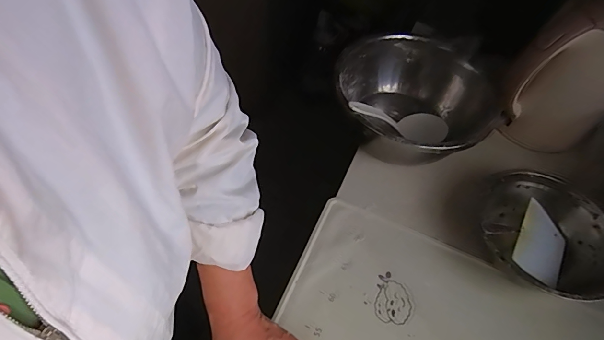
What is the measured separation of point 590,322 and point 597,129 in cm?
29.0

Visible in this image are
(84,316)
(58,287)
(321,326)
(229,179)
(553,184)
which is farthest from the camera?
(553,184)

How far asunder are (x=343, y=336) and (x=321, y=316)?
35 mm

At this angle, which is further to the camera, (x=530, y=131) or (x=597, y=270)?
(x=530, y=131)

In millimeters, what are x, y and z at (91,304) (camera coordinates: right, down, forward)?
(-121, 77, 216)

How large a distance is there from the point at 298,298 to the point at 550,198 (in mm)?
375

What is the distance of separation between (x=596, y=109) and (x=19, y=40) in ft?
2.177

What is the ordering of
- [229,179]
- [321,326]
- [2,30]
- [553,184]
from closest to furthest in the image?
[2,30]
[229,179]
[321,326]
[553,184]

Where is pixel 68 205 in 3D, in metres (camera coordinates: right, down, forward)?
(-0.119, 0.018, 0.191)

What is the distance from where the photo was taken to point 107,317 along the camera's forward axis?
0.732 feet

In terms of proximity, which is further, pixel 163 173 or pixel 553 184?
pixel 553 184

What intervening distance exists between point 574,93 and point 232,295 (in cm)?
52.9

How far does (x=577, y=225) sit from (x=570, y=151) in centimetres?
15.1

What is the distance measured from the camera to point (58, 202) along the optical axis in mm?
187

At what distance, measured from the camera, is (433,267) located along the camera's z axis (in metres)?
0.516

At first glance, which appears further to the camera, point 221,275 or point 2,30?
point 221,275

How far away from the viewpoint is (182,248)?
0.289m

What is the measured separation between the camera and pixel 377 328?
0.470 meters

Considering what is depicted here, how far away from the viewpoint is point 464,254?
531 millimetres

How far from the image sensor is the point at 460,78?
62.7cm

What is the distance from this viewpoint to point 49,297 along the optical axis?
19.2cm

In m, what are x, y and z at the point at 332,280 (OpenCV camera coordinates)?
(0.040, 0.144, 0.500)

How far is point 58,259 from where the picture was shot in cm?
18.6
